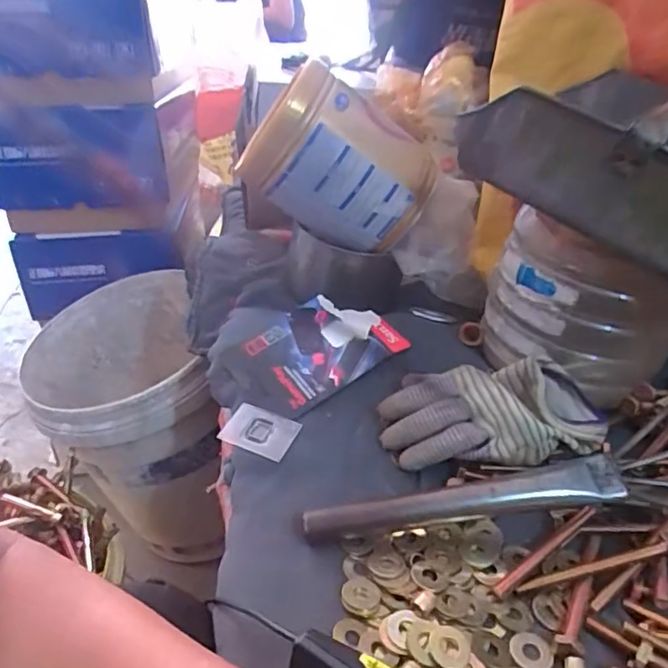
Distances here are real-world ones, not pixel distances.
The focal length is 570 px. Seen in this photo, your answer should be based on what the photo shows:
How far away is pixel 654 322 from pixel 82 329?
31.62 inches

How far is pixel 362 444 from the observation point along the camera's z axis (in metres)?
0.476

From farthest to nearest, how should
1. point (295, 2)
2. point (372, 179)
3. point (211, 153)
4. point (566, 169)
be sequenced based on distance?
point (295, 2) → point (211, 153) → point (372, 179) → point (566, 169)

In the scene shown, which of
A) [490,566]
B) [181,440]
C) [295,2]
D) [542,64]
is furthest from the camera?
[295,2]

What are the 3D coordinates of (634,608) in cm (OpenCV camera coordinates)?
(19.1, 17.6, 37.2)

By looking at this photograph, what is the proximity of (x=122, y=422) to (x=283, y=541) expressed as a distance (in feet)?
1.176

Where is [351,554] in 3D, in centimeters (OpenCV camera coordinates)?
(1.2, 15.3, 39.6)

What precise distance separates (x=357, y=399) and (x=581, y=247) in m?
0.218

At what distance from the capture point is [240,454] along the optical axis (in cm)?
46.8

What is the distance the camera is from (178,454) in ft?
2.432

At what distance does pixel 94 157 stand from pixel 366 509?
812 mm

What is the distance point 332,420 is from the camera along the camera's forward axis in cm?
49.2

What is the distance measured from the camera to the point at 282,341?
54.0 centimetres

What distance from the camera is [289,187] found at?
1.815 feet

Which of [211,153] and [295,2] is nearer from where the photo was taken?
[211,153]

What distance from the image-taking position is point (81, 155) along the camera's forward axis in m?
0.950

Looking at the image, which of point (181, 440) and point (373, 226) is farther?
point (181, 440)

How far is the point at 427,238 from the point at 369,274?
69mm

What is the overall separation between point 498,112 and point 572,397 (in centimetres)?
24.0

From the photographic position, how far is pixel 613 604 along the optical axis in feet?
1.223

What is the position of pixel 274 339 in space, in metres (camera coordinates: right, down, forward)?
(-0.057, 0.005, 0.543)

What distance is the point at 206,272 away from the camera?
2.254 feet

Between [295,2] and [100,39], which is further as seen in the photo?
[295,2]
